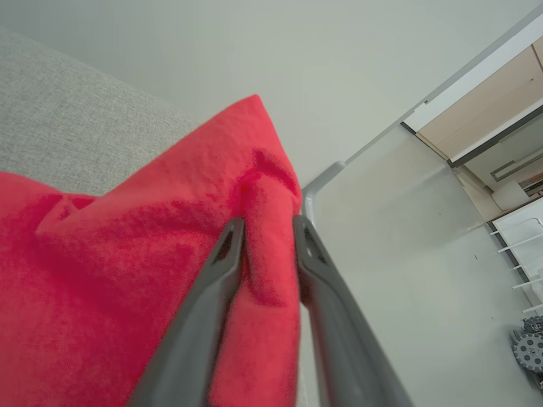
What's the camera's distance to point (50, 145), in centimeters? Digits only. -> 17.6
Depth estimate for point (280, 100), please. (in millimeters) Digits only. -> 646
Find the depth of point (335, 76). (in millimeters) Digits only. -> 619
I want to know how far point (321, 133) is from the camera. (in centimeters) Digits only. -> 74.6
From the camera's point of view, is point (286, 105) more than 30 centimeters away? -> Yes.
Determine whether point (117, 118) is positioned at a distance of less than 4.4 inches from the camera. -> No.
